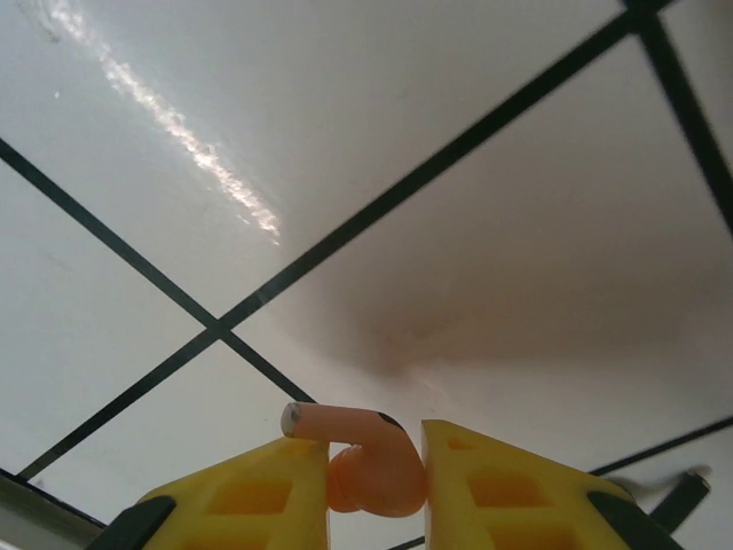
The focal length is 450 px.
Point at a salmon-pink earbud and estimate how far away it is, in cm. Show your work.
Position in the image: (378, 474)
Edges: (347, 511), (359, 409)
Size in pixels = sqrt((359 - 347)^2 + (511 - 409)^2) = 103 px
True size ≈ 2.0 cm
Distance from the camera = focal length * true size / size in pixels = 450 * 2.0 / 103 = 8.7 cm
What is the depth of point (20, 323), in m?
0.108
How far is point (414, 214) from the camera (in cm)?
8.8
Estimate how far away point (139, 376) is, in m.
0.116
